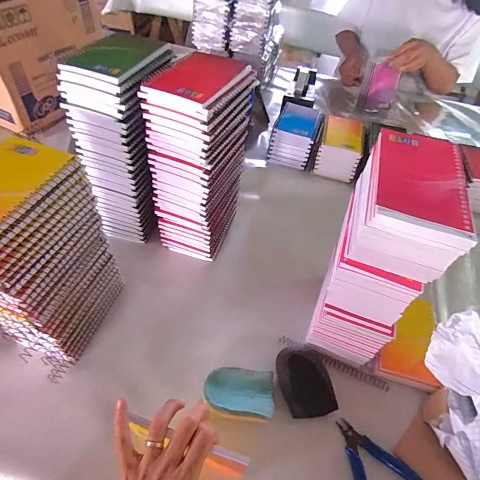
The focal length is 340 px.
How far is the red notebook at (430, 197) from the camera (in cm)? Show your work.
Edge pixels: (381, 129), (466, 252)
Real size ≈ 14.0 cm
Apparent size = √((466 - 381)² + (252 - 129)²) = 150 px
Distance from the camera = focal length × real size / apparent size = 340 × 14.0 / 150 = 31.7 cm
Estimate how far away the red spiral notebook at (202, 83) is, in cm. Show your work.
Edge pixels: (140, 93), (250, 67)
Real size ≈ 14.2 cm
Apparent size = √((250 - 140)² + (93 - 67)²) = 113 px
Distance from the camera = focal length × real size / apparent size = 340 × 14.2 / 113 = 42.7 cm
